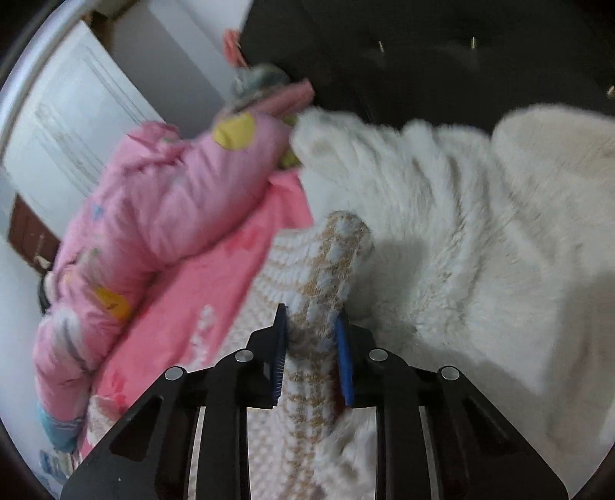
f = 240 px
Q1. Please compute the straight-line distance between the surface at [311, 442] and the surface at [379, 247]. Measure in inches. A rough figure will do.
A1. 5 in

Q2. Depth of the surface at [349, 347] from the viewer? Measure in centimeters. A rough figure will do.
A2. 9 cm

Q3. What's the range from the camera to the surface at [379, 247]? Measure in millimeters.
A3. 148 mm

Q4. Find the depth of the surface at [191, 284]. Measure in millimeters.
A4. 367 mm

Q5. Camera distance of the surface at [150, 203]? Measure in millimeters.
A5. 423 mm

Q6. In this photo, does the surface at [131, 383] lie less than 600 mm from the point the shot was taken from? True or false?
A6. true

